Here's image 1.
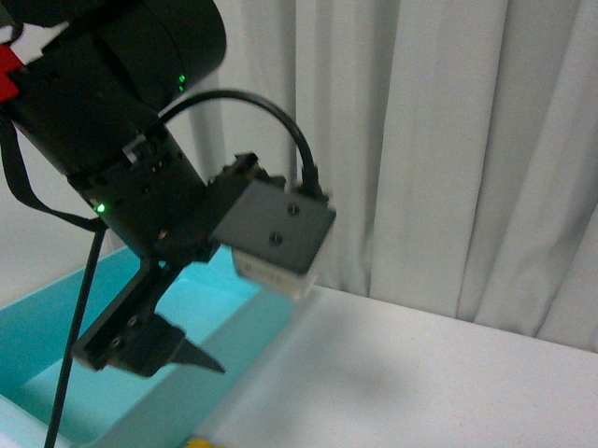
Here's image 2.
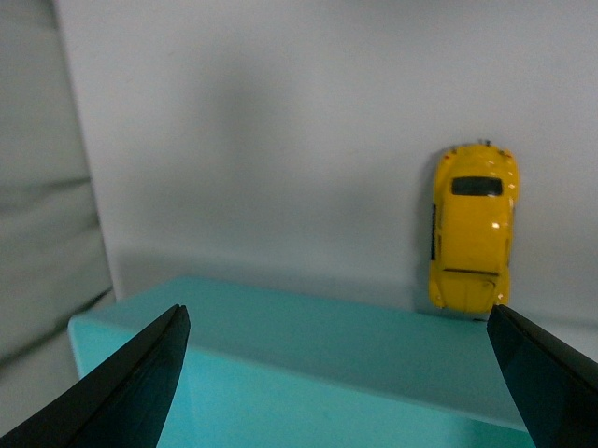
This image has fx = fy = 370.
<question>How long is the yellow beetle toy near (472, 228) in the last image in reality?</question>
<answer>10.0 centimeters</answer>
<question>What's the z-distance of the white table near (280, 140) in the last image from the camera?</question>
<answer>27.3 centimeters</answer>
